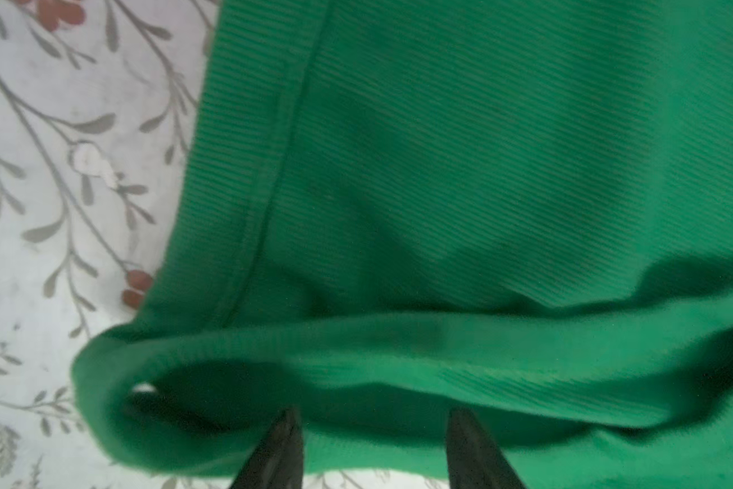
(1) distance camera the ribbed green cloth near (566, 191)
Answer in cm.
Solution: 10 centimeters
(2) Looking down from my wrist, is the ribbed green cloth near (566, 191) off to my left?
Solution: no
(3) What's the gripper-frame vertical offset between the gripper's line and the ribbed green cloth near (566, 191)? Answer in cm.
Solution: up 5 centimeters
